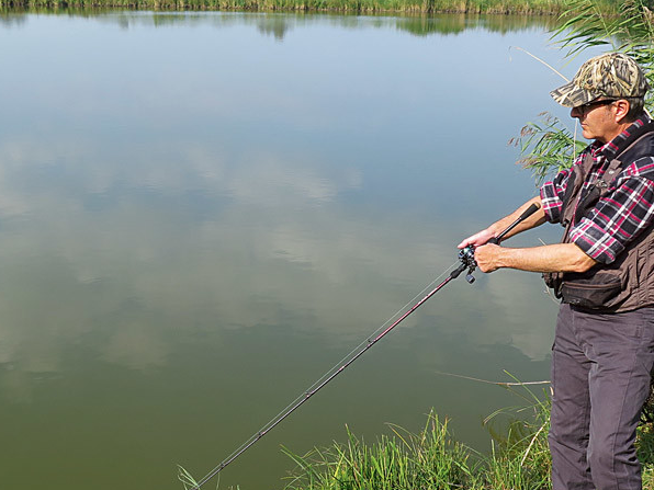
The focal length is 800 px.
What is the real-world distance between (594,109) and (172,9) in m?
48.6

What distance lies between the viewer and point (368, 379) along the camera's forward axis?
5496 mm

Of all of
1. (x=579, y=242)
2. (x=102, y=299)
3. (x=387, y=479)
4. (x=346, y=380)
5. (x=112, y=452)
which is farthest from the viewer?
(x=102, y=299)

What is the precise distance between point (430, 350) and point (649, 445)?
7.19 ft

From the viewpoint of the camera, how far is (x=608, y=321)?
2889mm

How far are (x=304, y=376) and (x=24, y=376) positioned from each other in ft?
6.22

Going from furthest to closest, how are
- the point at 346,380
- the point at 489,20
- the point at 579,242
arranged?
1. the point at 489,20
2. the point at 346,380
3. the point at 579,242

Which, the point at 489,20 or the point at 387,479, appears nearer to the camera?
the point at 387,479

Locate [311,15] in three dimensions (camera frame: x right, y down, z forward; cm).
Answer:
(-94, -1251, 4488)

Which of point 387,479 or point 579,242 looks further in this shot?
point 387,479

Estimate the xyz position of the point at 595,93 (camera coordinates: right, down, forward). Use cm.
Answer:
(91, -51, 285)

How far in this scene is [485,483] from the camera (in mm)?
3881

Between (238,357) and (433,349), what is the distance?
4.84 ft

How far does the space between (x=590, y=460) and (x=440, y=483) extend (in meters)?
0.92

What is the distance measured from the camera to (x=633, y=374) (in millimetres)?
2814

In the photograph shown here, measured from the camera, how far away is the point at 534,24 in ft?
122

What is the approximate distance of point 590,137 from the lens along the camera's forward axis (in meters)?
3.02

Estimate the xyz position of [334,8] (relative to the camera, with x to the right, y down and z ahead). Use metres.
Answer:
(0.33, -13.74, 47.84)

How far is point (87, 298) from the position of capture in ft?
21.4

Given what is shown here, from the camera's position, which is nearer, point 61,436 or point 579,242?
point 579,242

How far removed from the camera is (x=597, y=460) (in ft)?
9.32

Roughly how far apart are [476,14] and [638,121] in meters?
42.9

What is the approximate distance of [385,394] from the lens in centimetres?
531
